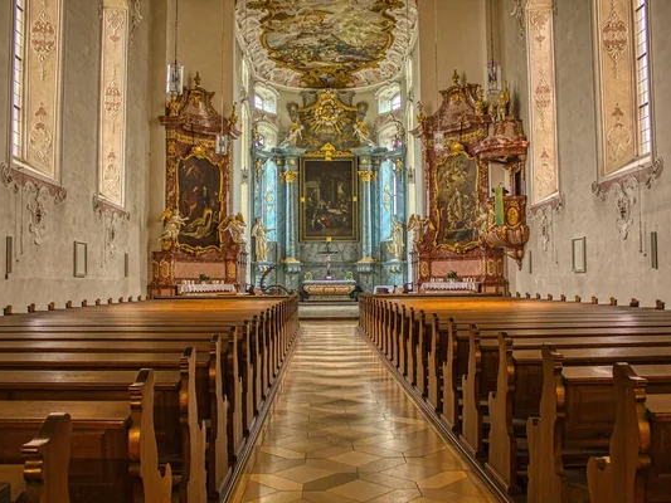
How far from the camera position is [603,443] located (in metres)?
2.80

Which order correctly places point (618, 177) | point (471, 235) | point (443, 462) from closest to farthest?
point (443, 462), point (618, 177), point (471, 235)

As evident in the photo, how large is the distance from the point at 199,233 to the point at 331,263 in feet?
28.5

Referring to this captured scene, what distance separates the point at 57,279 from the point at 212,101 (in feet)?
28.2

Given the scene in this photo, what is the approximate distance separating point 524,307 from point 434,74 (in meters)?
10.3

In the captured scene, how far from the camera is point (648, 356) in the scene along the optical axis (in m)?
3.03

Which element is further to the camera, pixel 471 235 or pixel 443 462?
pixel 471 235

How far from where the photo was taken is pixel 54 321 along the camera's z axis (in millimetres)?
6004

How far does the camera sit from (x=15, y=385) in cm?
245

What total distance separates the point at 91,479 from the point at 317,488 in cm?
179

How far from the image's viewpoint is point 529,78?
505 inches

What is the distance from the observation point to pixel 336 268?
24.2 m

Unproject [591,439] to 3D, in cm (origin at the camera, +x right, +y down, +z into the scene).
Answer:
(113, 83, 275)

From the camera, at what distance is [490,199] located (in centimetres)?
1368

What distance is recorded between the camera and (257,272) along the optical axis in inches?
884

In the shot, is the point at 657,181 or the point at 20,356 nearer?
the point at 20,356

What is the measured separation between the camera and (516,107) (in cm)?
1383

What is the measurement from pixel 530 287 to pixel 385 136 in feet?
41.6

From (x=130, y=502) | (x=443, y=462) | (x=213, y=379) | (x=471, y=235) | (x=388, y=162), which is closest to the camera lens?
(x=130, y=502)

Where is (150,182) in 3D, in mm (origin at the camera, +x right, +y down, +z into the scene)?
(-4660, -1728, 15537)

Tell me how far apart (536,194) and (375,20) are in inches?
392

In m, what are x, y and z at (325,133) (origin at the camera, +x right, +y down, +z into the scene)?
(-0.41, -4.75, 24.94)

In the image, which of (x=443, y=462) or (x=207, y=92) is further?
(x=207, y=92)
